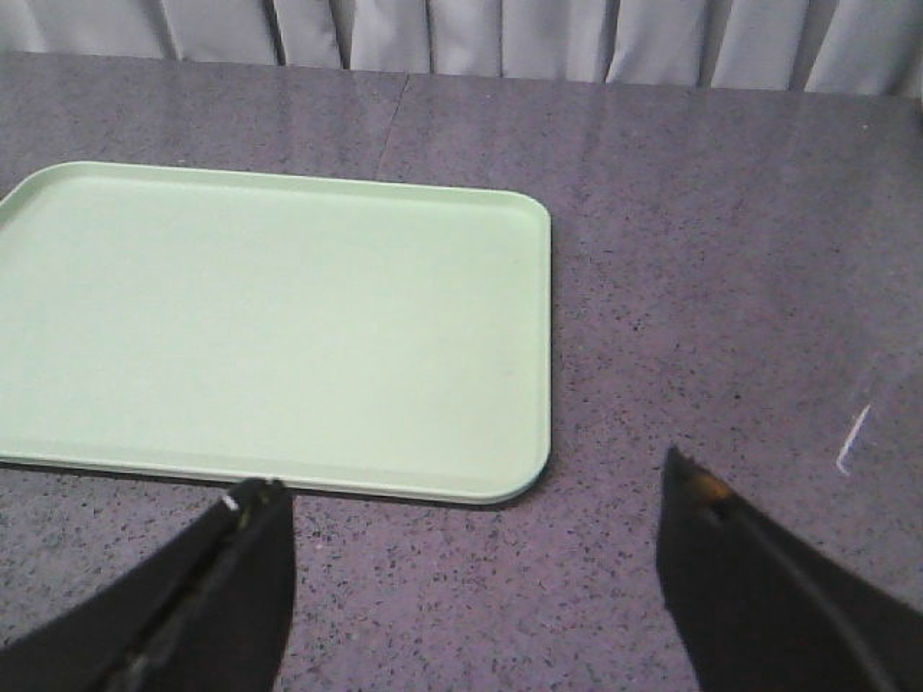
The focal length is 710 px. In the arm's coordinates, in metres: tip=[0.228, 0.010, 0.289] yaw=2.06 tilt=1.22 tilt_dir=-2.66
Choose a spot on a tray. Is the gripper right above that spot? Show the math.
Tray: at (217, 325)
Where the gripper would land: below the picture
Gap right in the picture ≈ -0.145 m
Gap up in the picture ≈ 0.249 m
Picture right, in the arm's axes = (cos(yaw), sin(yaw)) = (cos(2.06), sin(2.06)) = (-0.470, 0.883)
Picture up, in the arm's axes = (-sin(yaw), cos(yaw)) = (-0.883, -0.470)
Move = gap right × picture right + gap up × picture up = -0.145 × (-0.470, 0.883) + 0.249 × (-0.883, -0.470) = (-0.152, -0.245) m
Target = tip + move = (0.228, 0.010) + (-0.152, -0.245) = (0.076, -0.235) m
Length of the move = √((-0.152)² + (-0.245)²) = 0.288 m
Lined up (within 0.02 m)? 0.288 ≥ 0.02, so no
